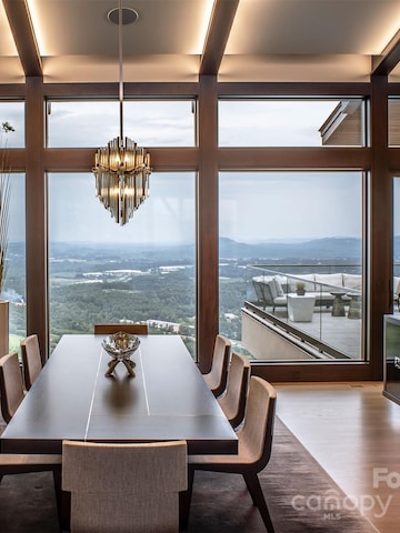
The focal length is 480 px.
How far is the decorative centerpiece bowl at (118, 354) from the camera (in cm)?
294.5
